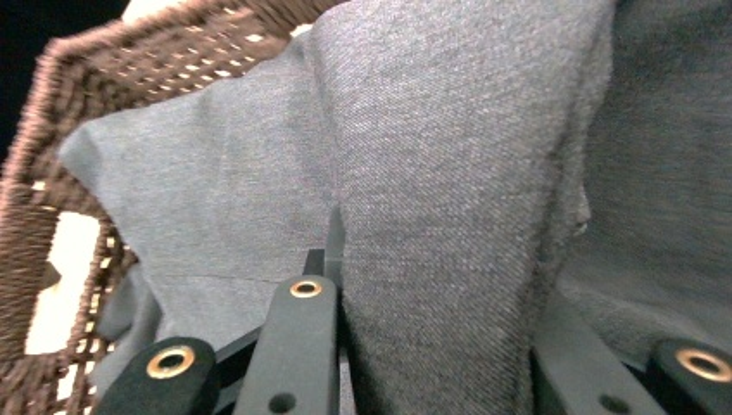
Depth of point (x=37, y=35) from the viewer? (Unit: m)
Somewhere near 1.021 m.
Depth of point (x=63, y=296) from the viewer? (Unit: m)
Somewhere near 0.378 m.
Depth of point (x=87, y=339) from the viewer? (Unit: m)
Somewhere near 0.230 m.
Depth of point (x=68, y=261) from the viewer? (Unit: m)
Somewhere near 0.390 m.
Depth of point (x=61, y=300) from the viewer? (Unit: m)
Somewhere near 0.379 m.
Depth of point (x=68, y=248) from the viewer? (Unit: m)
Somewhere near 0.395 m.
